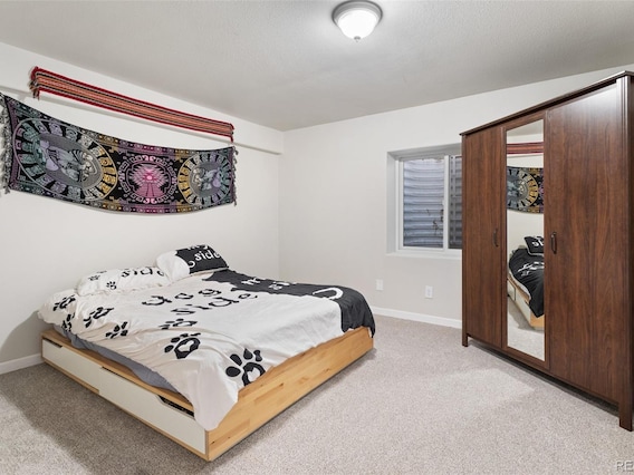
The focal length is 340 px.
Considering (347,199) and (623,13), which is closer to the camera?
(623,13)

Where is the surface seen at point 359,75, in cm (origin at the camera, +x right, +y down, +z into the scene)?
(36, -135, 280)

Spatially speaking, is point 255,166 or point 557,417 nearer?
point 557,417

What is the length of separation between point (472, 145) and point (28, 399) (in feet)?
11.8

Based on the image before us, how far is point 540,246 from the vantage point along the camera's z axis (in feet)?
7.22

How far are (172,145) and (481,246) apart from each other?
310 centimetres

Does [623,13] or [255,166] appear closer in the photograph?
[623,13]

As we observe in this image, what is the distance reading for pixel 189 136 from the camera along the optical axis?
366 cm

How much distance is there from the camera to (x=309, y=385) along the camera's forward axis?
2.11 m

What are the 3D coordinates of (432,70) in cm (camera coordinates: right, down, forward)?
(94, -135, 269)

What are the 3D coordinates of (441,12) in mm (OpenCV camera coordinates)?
(728, -1312, 1939)

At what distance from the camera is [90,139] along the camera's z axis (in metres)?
2.90

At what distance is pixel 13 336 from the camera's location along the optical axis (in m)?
2.59

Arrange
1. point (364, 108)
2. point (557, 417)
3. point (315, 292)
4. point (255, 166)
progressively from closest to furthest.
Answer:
point (557, 417)
point (315, 292)
point (364, 108)
point (255, 166)

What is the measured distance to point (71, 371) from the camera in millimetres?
2363

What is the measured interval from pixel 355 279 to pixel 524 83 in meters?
2.60

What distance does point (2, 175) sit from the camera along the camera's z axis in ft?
8.19

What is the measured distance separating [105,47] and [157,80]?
57 cm

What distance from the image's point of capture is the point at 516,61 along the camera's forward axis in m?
2.51

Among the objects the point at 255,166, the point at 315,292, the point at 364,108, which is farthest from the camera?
the point at 255,166

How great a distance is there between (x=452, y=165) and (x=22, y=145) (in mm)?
3756

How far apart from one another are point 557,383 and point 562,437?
66 centimetres

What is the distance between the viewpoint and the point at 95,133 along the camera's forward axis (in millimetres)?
2931
